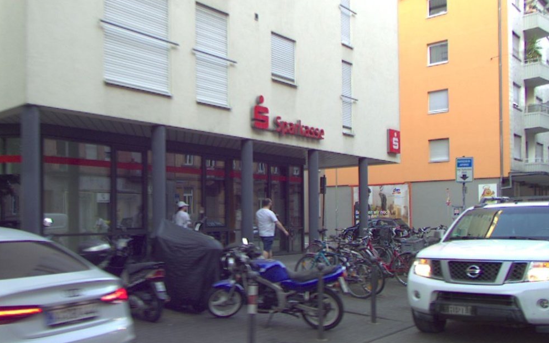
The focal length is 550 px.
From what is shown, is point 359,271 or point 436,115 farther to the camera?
point 436,115

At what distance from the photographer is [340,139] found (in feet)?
58.8

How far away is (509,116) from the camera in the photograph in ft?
106

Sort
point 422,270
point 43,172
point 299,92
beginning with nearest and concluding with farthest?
point 422,270 < point 43,172 < point 299,92

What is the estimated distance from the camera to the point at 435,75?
34725 mm

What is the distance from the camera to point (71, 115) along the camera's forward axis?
1059 cm

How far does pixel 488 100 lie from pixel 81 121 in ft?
87.9

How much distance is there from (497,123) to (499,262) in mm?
26968

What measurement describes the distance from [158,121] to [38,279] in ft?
25.8

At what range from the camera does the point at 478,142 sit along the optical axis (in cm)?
3317

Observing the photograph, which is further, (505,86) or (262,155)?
(505,86)

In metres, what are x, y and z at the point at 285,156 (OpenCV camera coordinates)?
(0.27, -0.47, 18.45)

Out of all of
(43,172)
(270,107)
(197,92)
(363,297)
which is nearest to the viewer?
(363,297)

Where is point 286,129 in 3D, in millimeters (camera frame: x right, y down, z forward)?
(271, -1091, 15349)

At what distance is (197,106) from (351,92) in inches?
294

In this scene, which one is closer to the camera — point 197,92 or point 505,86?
point 197,92

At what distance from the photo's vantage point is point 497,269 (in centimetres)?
693

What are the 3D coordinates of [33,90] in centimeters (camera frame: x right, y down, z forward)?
(-423, -140, 919)

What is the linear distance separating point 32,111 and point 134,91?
7.91 ft

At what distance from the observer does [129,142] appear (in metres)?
13.1

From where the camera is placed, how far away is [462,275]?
7131mm

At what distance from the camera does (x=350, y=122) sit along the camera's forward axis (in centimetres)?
1864

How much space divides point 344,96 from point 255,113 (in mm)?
4965
